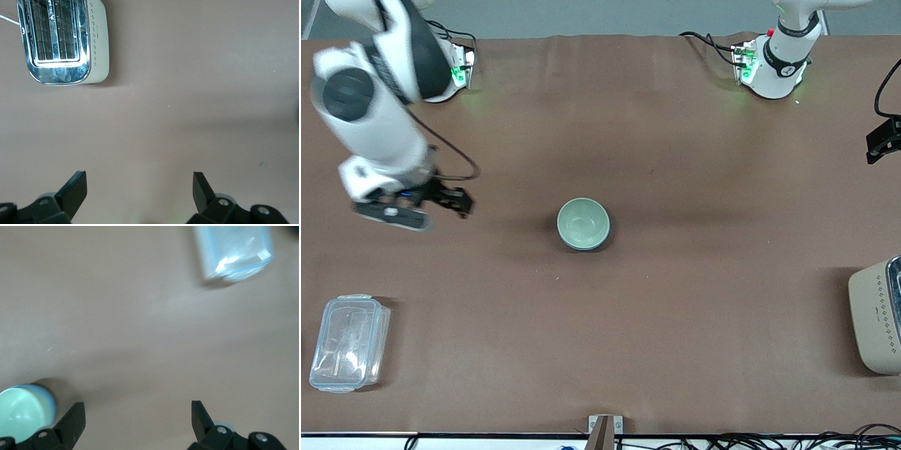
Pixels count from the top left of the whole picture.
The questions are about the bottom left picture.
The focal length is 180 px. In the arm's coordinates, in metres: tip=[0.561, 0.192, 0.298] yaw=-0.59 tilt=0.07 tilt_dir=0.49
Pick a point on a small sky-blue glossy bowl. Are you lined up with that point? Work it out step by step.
Small sky-blue glossy bowl: pixel (46, 395)
Spot straight below the gripper: (141, 355)
Gap right in the image ≈ -0.223 m
Gap up in the image ≈ -0.086 m
Image right, in the arm's axes = (cos(yaw), sin(yaw)) = (cos(-0.59), sin(-0.59)) = (0.831, -0.556)
Image up, in the arm's axes = (-sin(yaw), cos(yaw)) = (0.556, 0.831)
Move = gap right * image right + gap up * image up = -0.223 * (0.831, -0.556) + (-0.086) * (0.556, 0.831) = (-0.233, 0.053) m
Goal = tip + move = (0.561, 0.192) + (-0.233, 0.053) = (0.328, 0.245) m
Distance to move = sqrt((-0.233)^2 + 0.053^2) = 0.239 m
Lined up (within 0.02 m)? 0.239 >= 0.02, so no
